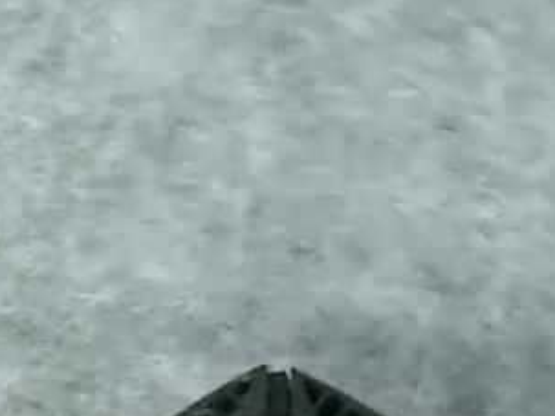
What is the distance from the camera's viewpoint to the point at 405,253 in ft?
0.473

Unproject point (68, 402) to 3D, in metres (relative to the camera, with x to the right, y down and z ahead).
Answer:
(-0.035, 0.033, 0.143)

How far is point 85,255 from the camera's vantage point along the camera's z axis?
148mm

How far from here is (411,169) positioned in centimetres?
14.7

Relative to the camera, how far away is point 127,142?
0.499 ft

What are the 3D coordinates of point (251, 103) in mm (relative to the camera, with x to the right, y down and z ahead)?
(-4, -19, 152)

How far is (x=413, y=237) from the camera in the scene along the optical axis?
0.475ft

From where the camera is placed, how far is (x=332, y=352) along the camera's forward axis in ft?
0.465

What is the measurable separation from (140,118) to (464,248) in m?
0.062

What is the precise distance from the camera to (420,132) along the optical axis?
149 millimetres

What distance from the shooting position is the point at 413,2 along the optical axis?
0.154 meters

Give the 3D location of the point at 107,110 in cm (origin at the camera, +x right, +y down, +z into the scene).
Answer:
(-3.0, -1.7, 15.4)

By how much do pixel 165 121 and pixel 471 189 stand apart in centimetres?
5.6

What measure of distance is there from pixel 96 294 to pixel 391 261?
2.02 inches

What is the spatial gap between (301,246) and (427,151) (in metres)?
0.028

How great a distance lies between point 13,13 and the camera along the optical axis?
15.9 cm

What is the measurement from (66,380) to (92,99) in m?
0.050

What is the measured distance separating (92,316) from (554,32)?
96 millimetres
